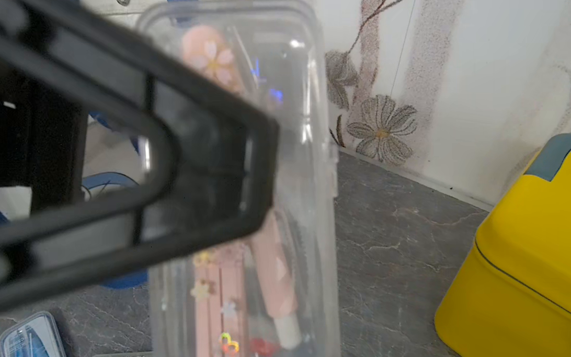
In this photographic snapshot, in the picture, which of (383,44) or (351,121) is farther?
(351,121)

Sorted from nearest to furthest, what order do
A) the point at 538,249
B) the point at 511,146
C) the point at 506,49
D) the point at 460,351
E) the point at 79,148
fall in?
the point at 79,148, the point at 538,249, the point at 460,351, the point at 506,49, the point at 511,146

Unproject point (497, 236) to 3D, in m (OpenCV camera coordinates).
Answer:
(0.143, 0.038, 0.258)

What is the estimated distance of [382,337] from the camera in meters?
0.35

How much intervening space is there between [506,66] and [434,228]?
183 mm

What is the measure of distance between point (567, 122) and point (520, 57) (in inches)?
3.19

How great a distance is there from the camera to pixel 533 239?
9.93 inches

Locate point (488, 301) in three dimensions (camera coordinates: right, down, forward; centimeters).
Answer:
(14.9, 8.7, 27.7)

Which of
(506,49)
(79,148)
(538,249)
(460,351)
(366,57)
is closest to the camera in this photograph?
(79,148)

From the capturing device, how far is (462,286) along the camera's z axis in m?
0.30

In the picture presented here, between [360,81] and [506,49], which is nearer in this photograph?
[506,49]

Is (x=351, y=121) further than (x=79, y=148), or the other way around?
(x=351, y=121)

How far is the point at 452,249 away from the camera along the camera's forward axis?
43.5 cm

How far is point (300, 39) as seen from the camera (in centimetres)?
9.7

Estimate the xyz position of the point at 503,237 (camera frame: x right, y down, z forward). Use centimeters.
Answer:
(14.6, 3.8, 25.5)

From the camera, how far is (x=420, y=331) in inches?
14.13

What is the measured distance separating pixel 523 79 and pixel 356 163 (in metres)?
0.21

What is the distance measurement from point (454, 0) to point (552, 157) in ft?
0.65

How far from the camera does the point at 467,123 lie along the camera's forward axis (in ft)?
1.51

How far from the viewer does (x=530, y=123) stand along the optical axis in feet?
1.40

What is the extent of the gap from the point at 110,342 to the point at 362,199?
1.119ft

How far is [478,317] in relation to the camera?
0.29 meters

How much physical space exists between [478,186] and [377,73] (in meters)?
0.19
